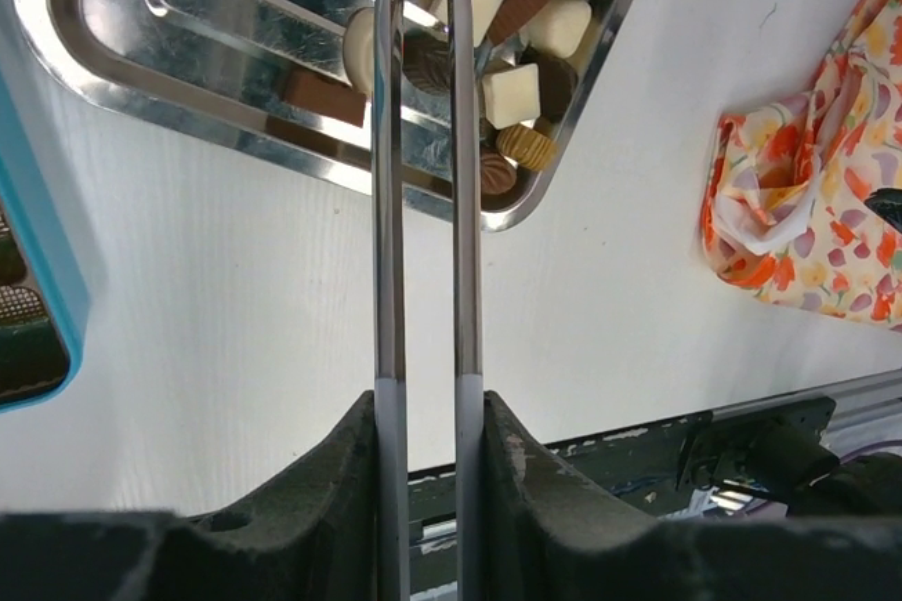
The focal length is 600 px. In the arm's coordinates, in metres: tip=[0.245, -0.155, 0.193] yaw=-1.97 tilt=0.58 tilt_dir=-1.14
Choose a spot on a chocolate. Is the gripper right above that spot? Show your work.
Chocolate: at (521, 142)
Going straight down, the gripper lands at: (283, 213)
Offset right in the picture ≈ 0.122 m
Offset up in the picture ≈ 0.030 m
Picture right, in the arm's axes = (cos(yaw), sin(yaw)) = (cos(-1.97), sin(-1.97)) = (-0.389, -0.921)
Picture up, in the arm's axes = (-sin(yaw), cos(yaw)) = (0.921, -0.389)
Move = offset right × picture right + offset up × picture up = 0.122 × (-0.389, -0.921) + 0.030 × (0.921, -0.389) = (-0.020, -0.124) m
New position = tip + move = (0.245, -0.155) + (-0.020, -0.124) = (0.225, -0.279) m
Length of the move = √((-0.020)² + (-0.124)²) = 0.126 m
Lined up (within 0.02 m)? 0.126 ≥ 0.02, so no
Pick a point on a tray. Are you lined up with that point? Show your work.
Tray: at (174, 57)
Going straight down, the gripper lands at: (283, 213)
Offset right in the picture ≈ -0.037 m
Offset up in the picture ≈ 0.073 m
Picture right, in the arm's axes = (cos(yaw), sin(yaw)) = (cos(-1.97), sin(-1.97)) = (-0.389, -0.921)
Picture up, in the arm's axes = (-sin(yaw), cos(yaw)) = (0.921, -0.389)
Move = offset right × picture right + offset up × picture up = -0.037 × (-0.389, -0.921) + 0.073 × (0.921, -0.389) = (0.082, 0.006) m
New position = tip + move = (0.245, -0.155) + (0.082, 0.006) = (0.327, -0.149) m
Length of the move = √(0.082² + 0.006²) = 0.082 m
Lined up (within 0.02 m)? 0.082 ≥ 0.02, so no
